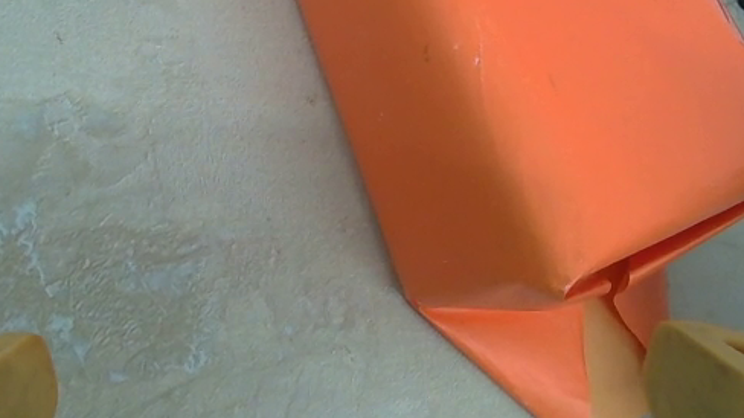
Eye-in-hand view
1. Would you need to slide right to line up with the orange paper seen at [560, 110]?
Yes
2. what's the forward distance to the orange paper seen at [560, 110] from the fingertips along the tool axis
8.4 centimeters
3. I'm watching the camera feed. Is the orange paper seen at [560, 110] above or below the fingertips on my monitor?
Above
